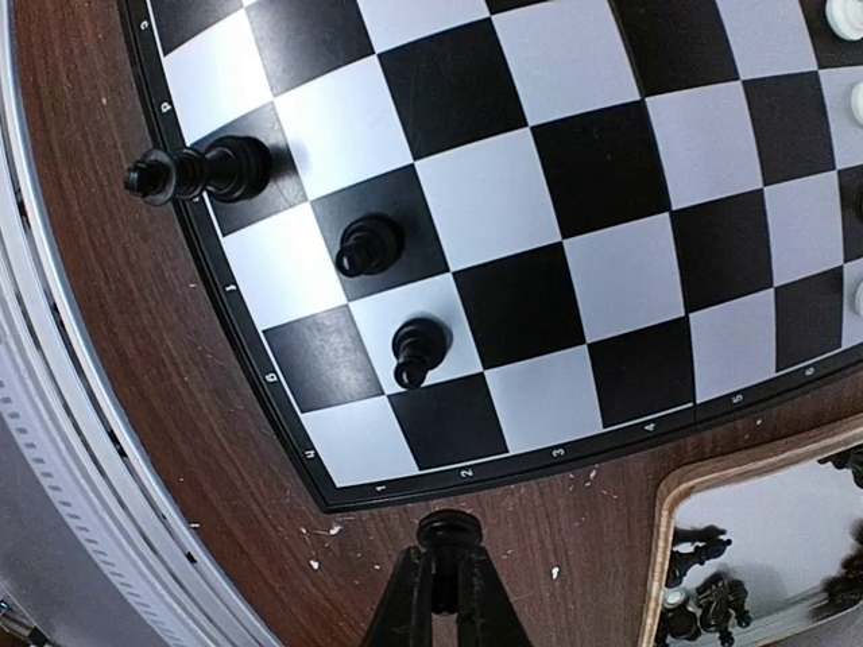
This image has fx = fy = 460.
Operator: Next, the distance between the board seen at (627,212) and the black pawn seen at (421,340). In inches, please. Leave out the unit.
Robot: 3
